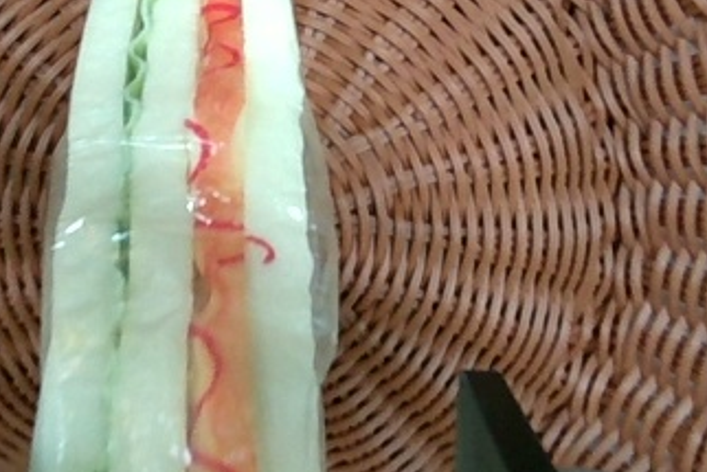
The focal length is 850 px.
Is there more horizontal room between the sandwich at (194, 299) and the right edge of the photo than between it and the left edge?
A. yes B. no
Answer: A
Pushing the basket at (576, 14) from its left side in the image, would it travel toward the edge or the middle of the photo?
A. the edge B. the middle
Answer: A
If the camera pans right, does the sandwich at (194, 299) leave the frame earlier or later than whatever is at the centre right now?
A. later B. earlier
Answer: B
